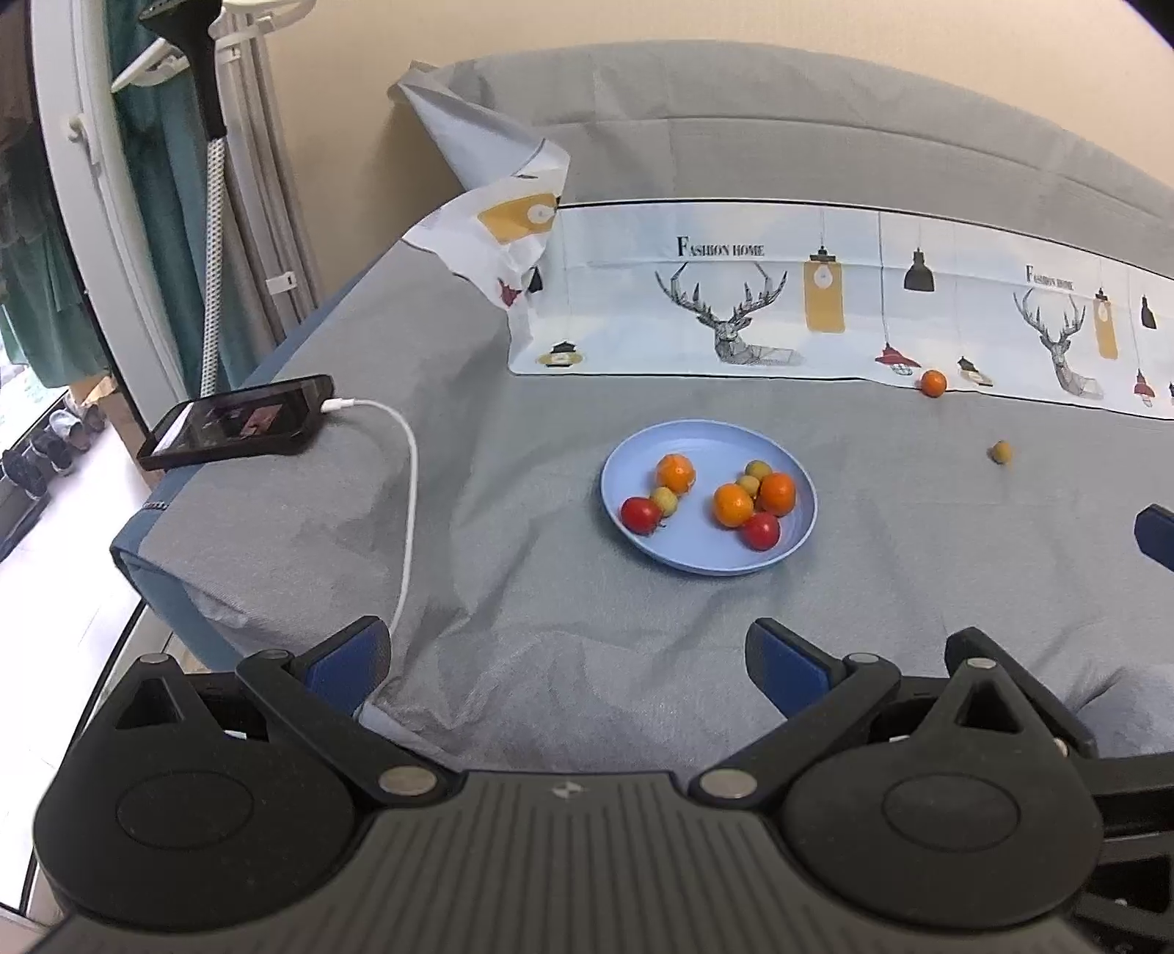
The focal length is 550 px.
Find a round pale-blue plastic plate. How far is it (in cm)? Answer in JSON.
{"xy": [646, 547], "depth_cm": 42.8}
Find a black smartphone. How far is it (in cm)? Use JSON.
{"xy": [235, 423], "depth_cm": 32.8}
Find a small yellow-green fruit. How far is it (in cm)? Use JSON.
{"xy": [1000, 452], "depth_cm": 50.4}
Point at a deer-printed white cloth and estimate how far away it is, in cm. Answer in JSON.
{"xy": [734, 294], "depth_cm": 73.0}
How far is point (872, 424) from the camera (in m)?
0.567
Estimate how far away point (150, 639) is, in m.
0.793
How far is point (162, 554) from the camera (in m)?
0.246
